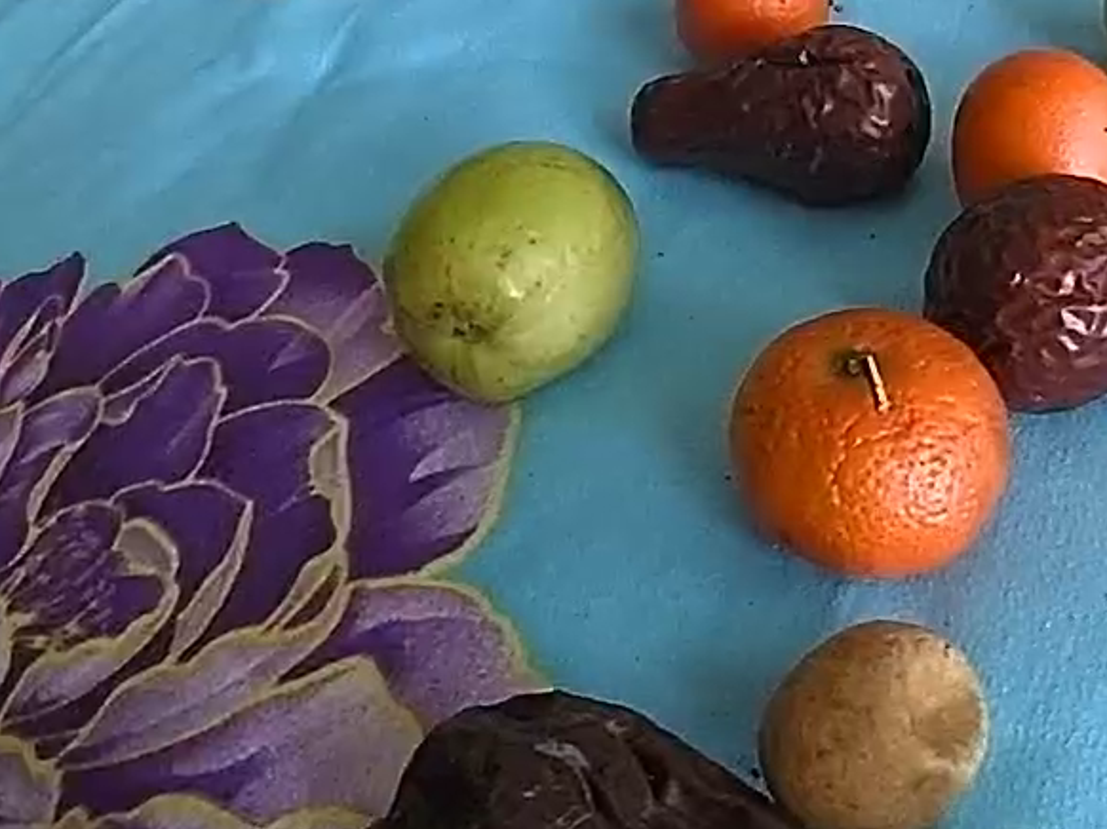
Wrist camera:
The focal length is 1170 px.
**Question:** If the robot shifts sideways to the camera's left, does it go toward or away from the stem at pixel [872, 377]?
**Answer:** away from

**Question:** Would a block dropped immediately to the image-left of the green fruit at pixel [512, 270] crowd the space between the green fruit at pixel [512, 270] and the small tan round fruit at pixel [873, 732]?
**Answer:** no

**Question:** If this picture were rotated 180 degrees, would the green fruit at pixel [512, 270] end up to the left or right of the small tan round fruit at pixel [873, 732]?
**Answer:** right

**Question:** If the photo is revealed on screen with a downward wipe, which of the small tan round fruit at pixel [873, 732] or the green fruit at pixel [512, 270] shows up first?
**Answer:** the green fruit

